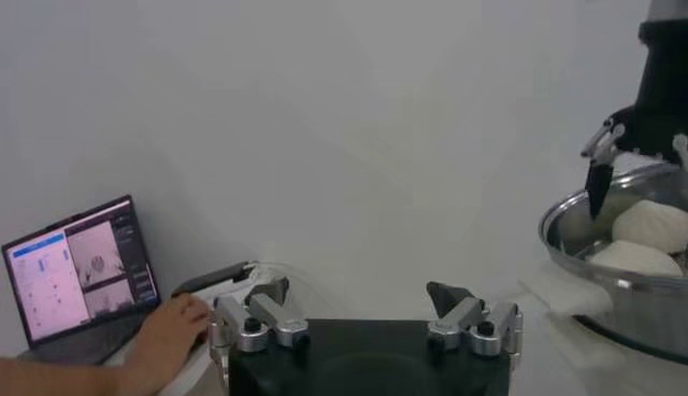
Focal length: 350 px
Prompt: between the surface at x=605, y=337 and the surface at x=161, y=27 which is further from camera
Format: JSON
Response: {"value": "surface at x=161, y=27"}

Prompt: Tell me how far into the scene the surface at x=269, y=114 sits, measured from the camera. Report lengths in meters. Format: JSON
Response: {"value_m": 0.677}

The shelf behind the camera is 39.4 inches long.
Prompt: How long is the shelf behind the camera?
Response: 39.4 inches

Prompt: In terms of distance from the camera, does the laptop located at x=82, y=274 exceed the surface at x=404, y=20? Format: JSON
Response: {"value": true}

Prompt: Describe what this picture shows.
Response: A gripper faces a plain pale wall, with a person's hand near an open laptop on the left and a robot arm above a metal pan of white buns on the right.

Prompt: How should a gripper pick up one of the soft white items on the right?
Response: Close on it gently from both sides so it doesn't get squashed or torn.

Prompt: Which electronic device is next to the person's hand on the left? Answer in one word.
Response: Laptop

